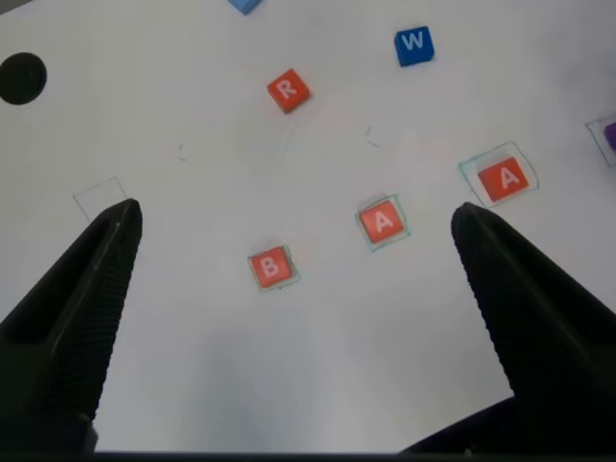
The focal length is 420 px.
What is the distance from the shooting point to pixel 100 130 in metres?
0.41

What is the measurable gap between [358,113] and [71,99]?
0.30m

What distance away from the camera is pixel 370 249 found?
397mm

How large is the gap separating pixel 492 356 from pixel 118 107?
432 mm

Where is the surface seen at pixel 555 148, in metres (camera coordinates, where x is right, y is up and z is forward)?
(0.229, 0.077, 0.411)

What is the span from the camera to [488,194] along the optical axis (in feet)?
1.32

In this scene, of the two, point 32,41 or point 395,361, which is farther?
point 32,41

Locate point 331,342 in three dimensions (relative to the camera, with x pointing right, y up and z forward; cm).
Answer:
(2.1, -10.2, 38.6)

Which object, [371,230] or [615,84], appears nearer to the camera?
[371,230]

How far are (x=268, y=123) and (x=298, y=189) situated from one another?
7.2cm

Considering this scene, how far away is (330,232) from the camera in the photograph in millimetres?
398

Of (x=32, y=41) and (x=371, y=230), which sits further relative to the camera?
(x=32, y=41)

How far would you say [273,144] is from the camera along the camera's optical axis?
407mm

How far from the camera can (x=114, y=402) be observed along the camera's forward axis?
0.38 meters

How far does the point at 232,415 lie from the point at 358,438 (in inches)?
4.53

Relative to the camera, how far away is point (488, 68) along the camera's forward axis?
419mm

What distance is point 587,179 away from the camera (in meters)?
0.41

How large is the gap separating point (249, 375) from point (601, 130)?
398mm

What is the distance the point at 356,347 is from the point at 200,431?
163 millimetres

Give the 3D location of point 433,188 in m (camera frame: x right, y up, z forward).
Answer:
(0.116, 0.041, 0.405)

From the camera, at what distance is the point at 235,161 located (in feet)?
1.33
